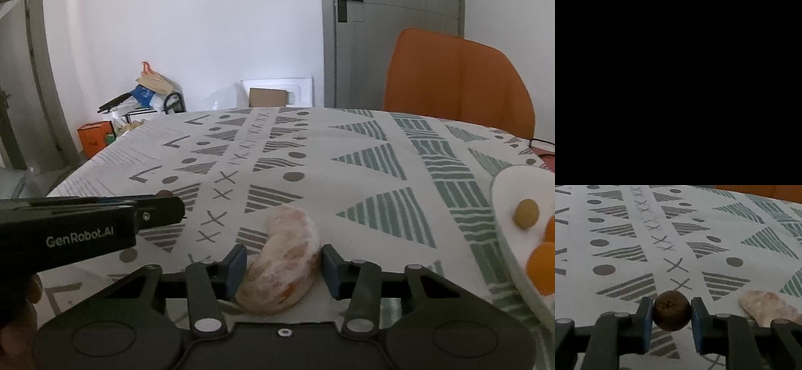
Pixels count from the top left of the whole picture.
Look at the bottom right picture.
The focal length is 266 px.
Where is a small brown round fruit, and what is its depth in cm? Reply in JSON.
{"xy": [672, 313], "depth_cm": 13.4}
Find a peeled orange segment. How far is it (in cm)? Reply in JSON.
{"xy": [769, 307], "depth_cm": 20.3}
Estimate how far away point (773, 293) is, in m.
0.221
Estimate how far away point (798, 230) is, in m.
0.383
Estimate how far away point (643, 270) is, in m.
0.227
